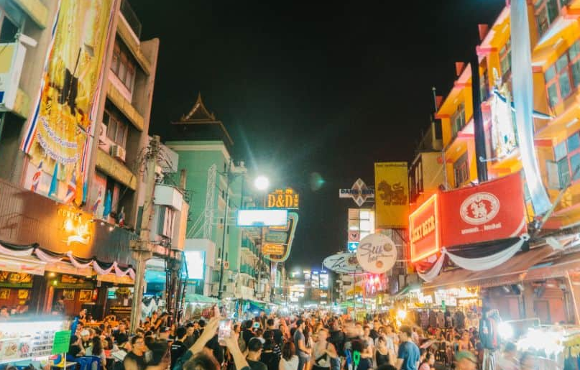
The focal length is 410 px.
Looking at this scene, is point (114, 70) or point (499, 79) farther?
point (114, 70)

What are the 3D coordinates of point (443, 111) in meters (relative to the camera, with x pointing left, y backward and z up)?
(-9.49, -25.46, 4.59)

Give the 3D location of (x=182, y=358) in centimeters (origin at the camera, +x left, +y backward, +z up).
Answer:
(126, -494, -205)

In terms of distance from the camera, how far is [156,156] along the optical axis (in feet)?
56.2

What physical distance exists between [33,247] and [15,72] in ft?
18.0

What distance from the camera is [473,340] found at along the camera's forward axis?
17818 mm

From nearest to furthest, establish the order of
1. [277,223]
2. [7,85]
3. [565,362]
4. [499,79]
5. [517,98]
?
[565,362]
[7,85]
[517,98]
[499,79]
[277,223]

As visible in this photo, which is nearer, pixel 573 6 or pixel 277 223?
pixel 573 6

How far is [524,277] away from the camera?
8.87 m

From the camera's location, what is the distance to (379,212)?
25856 mm

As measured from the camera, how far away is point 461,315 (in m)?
23.4

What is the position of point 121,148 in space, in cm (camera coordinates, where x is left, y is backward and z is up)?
(924, -2281, 201)

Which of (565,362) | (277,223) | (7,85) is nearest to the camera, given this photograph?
(565,362)

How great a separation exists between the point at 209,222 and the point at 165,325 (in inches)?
1108

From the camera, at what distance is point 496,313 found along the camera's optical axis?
13.2m

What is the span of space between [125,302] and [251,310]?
3370 cm

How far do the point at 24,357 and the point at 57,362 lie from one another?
125 inches

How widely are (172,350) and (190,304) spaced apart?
24.5 m

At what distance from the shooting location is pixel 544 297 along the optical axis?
14.0 metres

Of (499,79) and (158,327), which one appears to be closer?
(158,327)

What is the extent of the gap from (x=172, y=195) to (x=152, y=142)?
1112 cm

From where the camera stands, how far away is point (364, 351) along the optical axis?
902 cm

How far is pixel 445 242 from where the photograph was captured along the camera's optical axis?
1242cm
